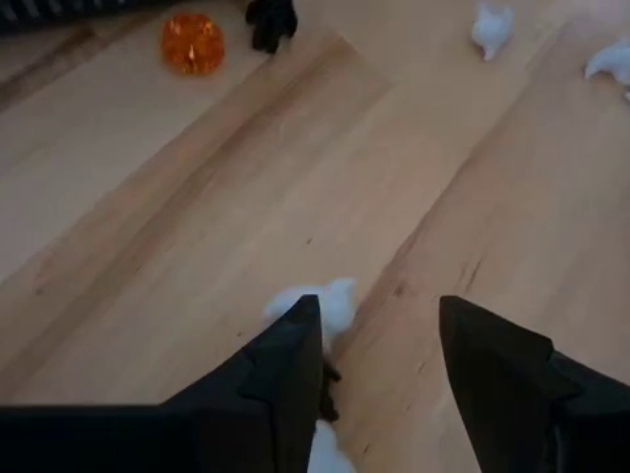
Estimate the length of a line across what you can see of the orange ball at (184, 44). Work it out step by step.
Real size ≈ 2.3 cm
Edge pixels: (162, 44), (223, 44)
Size in the image = 223 − 162 = 61 px
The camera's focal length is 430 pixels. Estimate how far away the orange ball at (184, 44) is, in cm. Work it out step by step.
Distance from the camera = focal length × real size ÷ size in the image = 430 × 2.3 ÷ 61 = 16.2 cm
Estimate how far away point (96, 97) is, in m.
0.153
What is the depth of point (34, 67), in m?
0.150
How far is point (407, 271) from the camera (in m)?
0.170
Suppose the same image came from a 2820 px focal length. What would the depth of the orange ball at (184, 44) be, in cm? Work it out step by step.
Distance from the camera = focal length × real size ÷ size in the image = 2820 × 2.3 ÷ 61 = 106.3 cm
